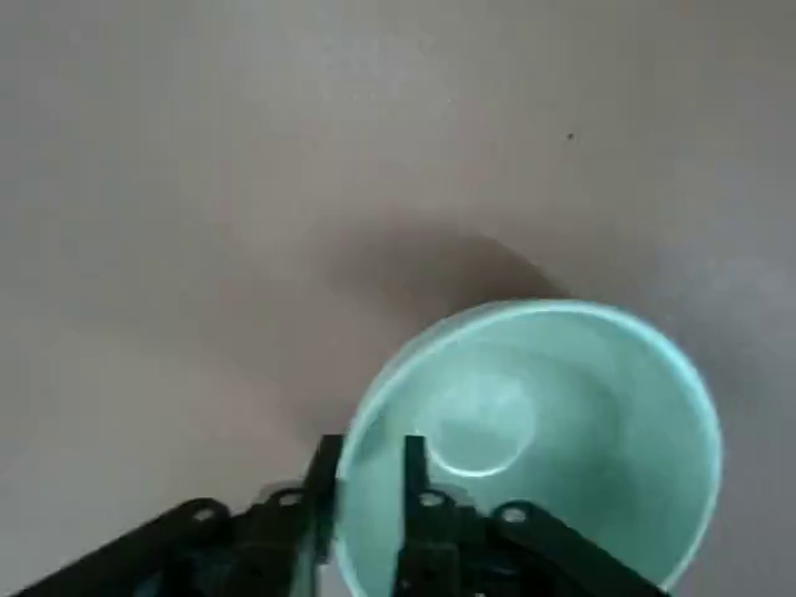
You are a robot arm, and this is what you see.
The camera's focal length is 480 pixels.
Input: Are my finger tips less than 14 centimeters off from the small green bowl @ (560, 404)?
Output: Yes
